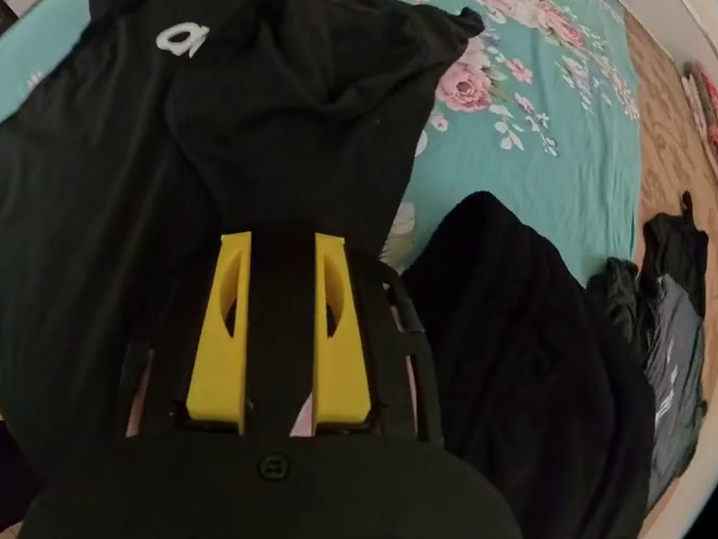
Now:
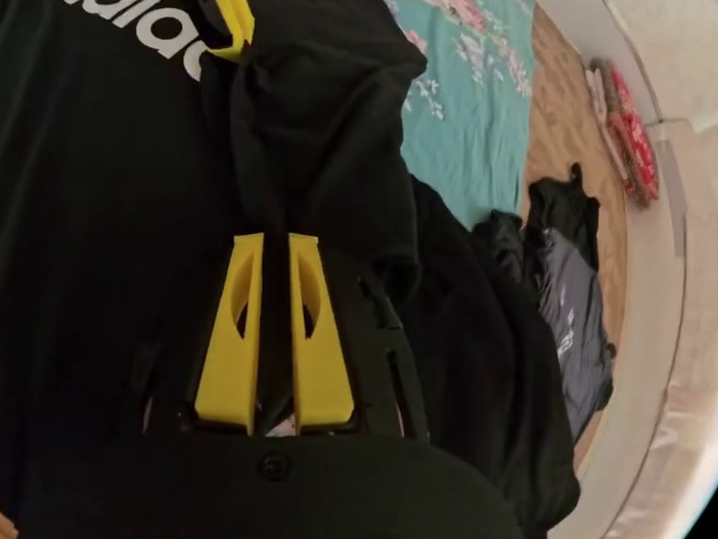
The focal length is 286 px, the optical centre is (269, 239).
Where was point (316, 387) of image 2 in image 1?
moved
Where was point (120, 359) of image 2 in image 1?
hidden
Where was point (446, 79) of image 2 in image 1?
[556, 110]
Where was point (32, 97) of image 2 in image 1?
[146, 144]
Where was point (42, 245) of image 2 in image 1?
[153, 284]
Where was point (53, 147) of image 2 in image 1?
[168, 193]
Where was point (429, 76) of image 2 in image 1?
[538, 108]
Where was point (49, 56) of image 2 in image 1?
[161, 105]
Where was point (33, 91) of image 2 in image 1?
[147, 138]
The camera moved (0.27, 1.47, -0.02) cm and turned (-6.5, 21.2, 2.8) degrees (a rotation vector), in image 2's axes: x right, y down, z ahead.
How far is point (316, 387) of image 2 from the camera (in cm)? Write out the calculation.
Match in image 1: it moved, so can't triangulate
Depth by eye ≈ 6.4 cm
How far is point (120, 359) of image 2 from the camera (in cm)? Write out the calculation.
Match in image 1: hidden, so can't triangulate
Depth by eye ≈ 17.0 cm
